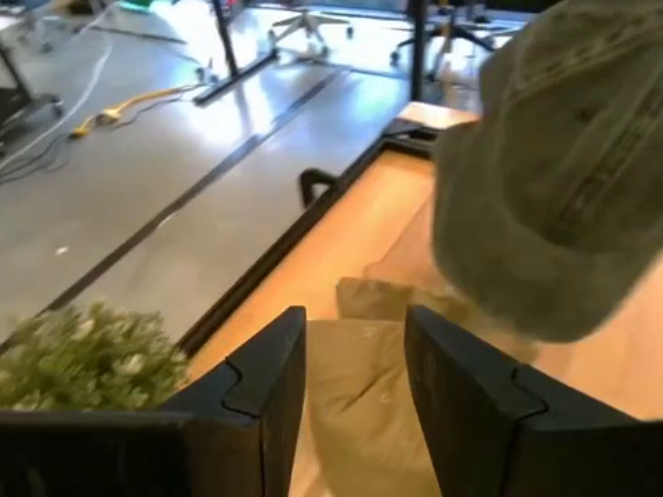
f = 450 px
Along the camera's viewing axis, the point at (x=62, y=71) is 3.53 m out.
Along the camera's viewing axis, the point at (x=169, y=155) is 2.53 m out.
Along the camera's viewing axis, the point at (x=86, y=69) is 3.53 m out.
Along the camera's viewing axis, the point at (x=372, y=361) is 0.38 m out.
